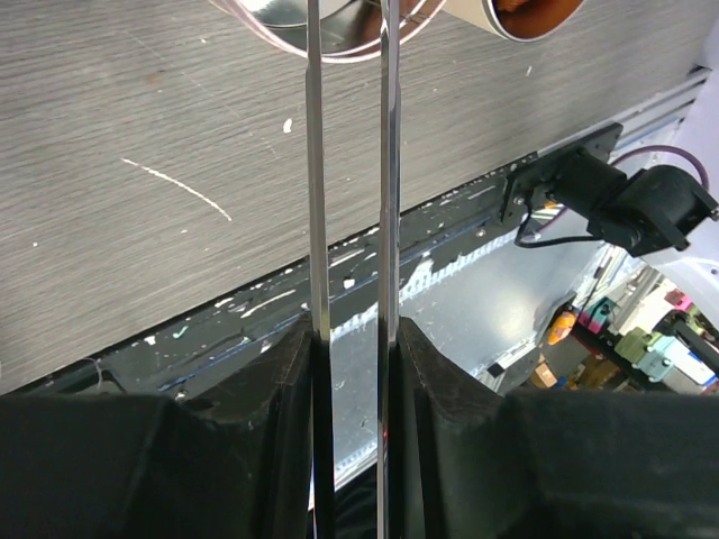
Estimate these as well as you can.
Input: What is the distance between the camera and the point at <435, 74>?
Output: about 321 mm
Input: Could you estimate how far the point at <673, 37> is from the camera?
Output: about 499 mm
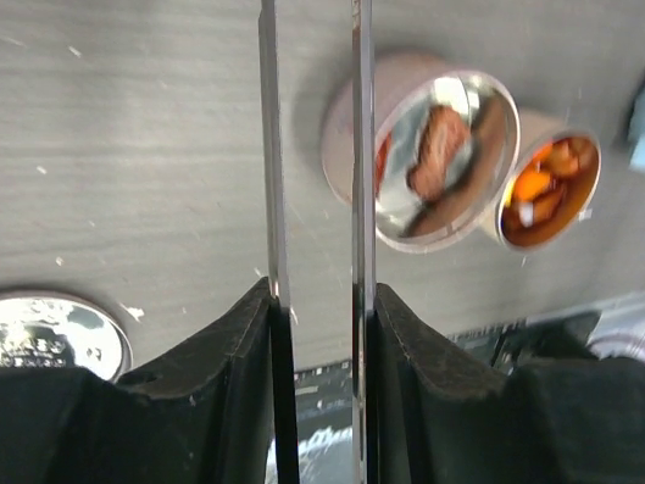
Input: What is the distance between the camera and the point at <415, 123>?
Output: about 386 mm
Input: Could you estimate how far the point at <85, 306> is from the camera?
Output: about 336 mm
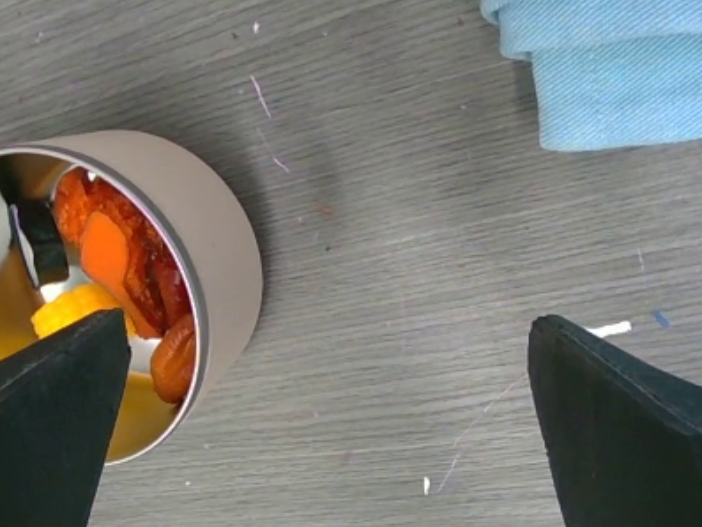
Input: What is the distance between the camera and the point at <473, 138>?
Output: about 244 mm
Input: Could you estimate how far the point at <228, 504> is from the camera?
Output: about 316 mm
